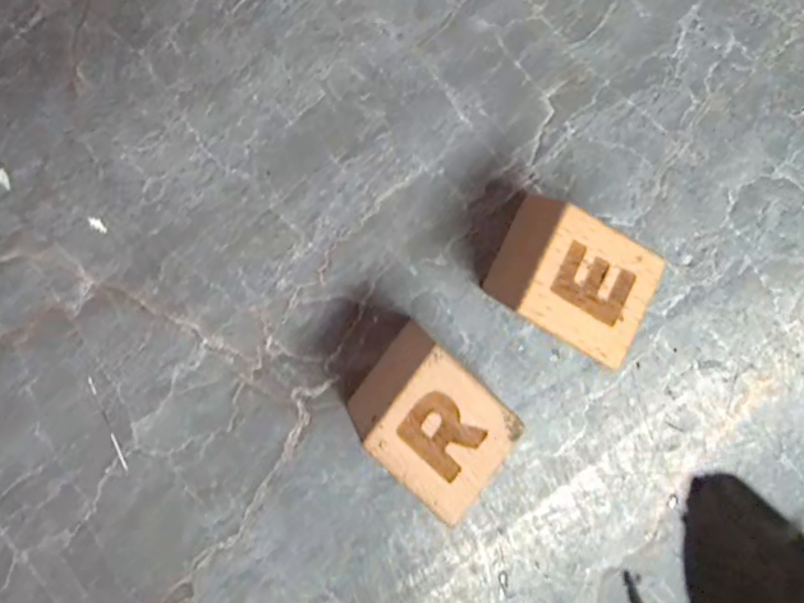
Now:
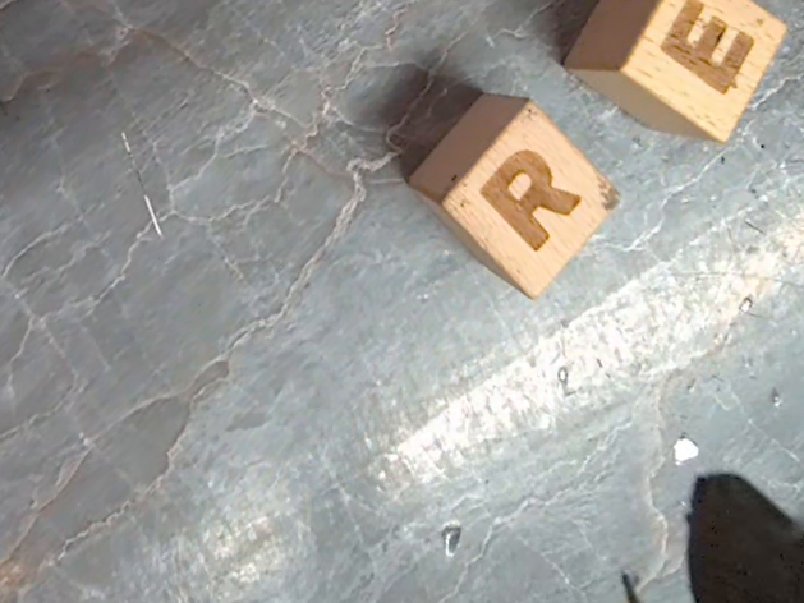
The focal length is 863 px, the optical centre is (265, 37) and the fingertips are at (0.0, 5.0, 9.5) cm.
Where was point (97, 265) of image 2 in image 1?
[71, 500]
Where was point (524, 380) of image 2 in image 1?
[467, 586]
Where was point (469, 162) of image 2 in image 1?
[385, 404]
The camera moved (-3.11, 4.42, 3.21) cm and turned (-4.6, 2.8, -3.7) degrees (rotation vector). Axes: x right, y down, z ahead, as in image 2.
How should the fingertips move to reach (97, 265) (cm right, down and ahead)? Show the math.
In image 1: (71, 500)
Lens distortion: small, but non-square pixels can throw off triangulation
Depth: about 21.1 cm
Right of the camera: about -4.1 cm
Down from the camera: about 5.2 cm
From the fingertips = (right, down, depth) - fingertips = (-4.1, 5.2, 21.1) - (0.0, 5.0, 9.5) = (-4.1, 0.2, 11.6) cm
Would closing now pinch that exact spot? no
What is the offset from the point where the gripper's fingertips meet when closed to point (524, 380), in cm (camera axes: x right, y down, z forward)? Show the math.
In image 1: (467, 586)
Lens distortion: small
Without the rotation = (467, 586) rotated by (4.6, -2.8, 3.7) degrees = (383, 499)
Shift in x = 383 - 524 = -141 px
Pixels from centre = 383 - 265 = 118 px
Depth = (focal length * move right - pixels from centre * move ahead) / shift = (863 * (-3.11) - 118 * 3.21) / (-141) = (-2683.93 - 378.78) / (-141) = -3062.71 / (-141) = 21.7 cm
Right of the camera: about 6.5 cm
Down from the camera: about 8.1 cm
From the fingertips = (right, down, depth) - fingertips = (6.5, 8.1, 21.7) - (0.0, 5.0, 9.5) = (6.5, 3.1, 12.2) cm
Would closing now pinch that exact spot? no
